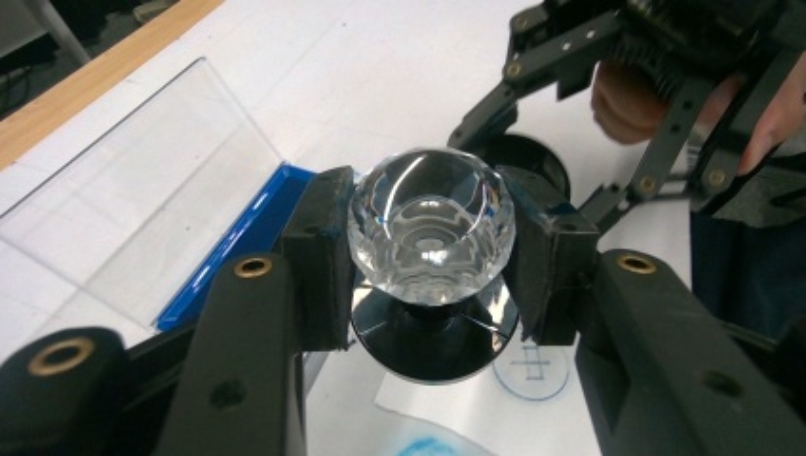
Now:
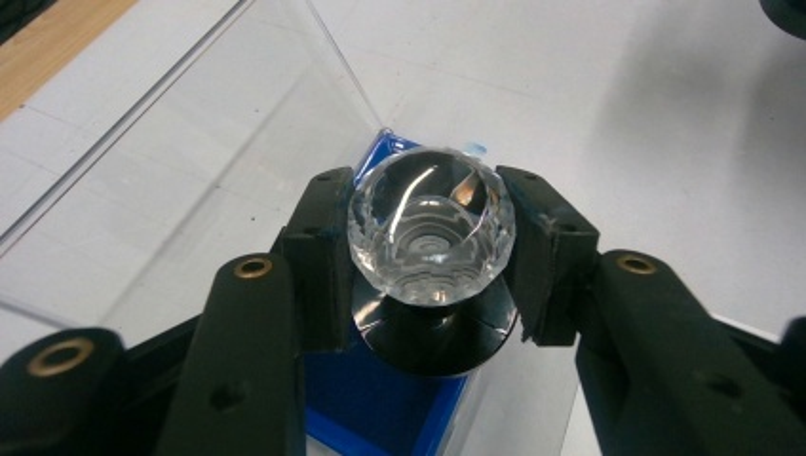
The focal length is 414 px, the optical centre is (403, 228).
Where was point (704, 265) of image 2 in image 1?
hidden
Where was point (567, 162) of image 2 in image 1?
hidden
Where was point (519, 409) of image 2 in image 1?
hidden
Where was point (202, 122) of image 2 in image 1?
[155, 167]
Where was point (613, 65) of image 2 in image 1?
[453, 116]
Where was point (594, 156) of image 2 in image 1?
hidden
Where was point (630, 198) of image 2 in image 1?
hidden
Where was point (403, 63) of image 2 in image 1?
[307, 121]
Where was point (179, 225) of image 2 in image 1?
[132, 236]
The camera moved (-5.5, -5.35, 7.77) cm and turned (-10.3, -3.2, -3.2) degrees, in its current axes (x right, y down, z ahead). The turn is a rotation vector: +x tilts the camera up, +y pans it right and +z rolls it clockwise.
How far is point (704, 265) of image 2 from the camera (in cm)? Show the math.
In image 1: hidden, so can't triangulate
Estimated depth ≈ 18.1 cm
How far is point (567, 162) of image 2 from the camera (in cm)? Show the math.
In image 1: hidden, so can't triangulate
Estimated depth ≈ 20.9 cm
